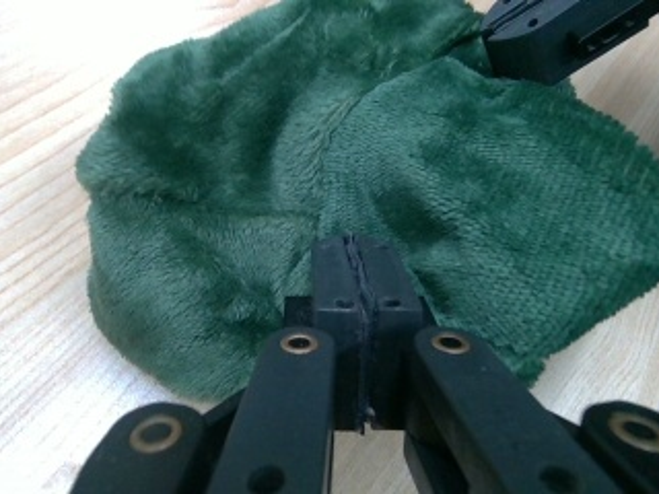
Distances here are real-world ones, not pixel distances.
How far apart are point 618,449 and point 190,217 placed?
103mm

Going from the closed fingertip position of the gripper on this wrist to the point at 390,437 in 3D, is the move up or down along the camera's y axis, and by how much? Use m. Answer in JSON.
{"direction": "down", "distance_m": 0.054}

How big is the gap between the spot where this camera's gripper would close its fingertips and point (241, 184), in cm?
3.8

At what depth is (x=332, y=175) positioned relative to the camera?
11.2 cm

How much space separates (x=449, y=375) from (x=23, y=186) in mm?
164

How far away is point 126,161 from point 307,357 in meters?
0.08

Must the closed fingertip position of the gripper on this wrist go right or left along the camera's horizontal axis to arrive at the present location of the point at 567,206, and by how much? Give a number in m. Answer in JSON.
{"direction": "right", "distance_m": 0.052}

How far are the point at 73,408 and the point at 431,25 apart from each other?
16.5cm

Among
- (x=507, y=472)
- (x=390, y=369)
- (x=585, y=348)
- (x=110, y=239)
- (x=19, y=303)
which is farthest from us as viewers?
(x=585, y=348)

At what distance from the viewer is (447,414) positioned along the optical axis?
62mm

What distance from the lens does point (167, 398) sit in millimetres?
135

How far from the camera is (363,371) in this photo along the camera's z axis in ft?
0.27

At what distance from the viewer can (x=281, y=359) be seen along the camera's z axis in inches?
2.68

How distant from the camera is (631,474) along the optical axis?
0.174 ft

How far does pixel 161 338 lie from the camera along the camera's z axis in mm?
114

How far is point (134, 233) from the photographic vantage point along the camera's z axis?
11.5cm

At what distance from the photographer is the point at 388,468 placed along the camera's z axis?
14.1 centimetres

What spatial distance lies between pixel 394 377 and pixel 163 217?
74mm

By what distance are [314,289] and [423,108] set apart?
0.187 ft

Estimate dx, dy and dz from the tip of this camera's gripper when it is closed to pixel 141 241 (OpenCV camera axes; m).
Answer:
(-0.052, -0.009, 0.001)

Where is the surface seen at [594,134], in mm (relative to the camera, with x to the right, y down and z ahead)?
(66, -28, 115)

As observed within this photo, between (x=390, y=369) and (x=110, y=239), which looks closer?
(x=390, y=369)

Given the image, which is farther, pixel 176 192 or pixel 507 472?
pixel 176 192

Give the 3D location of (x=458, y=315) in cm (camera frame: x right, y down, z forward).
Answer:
(2.7, 1.5, 9.7)

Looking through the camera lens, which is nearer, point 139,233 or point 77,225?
point 139,233

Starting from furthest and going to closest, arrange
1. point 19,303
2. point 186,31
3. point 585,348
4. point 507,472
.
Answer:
point 186,31
point 585,348
point 19,303
point 507,472

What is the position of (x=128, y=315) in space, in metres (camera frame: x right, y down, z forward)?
(-0.053, 0.018, 0.114)
